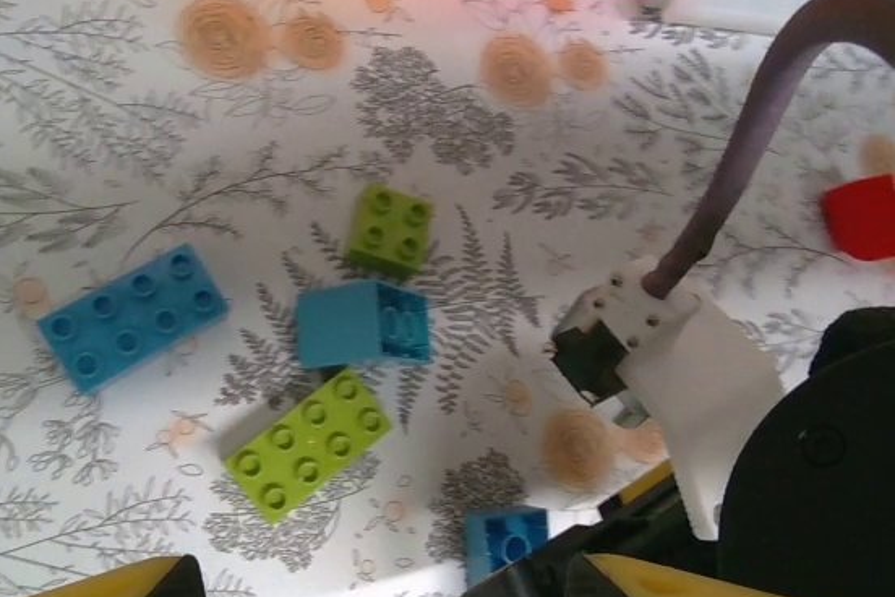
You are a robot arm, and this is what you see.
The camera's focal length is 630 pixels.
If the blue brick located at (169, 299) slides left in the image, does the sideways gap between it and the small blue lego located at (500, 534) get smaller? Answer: no
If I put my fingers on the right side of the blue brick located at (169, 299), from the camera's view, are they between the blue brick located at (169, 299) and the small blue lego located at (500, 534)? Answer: yes
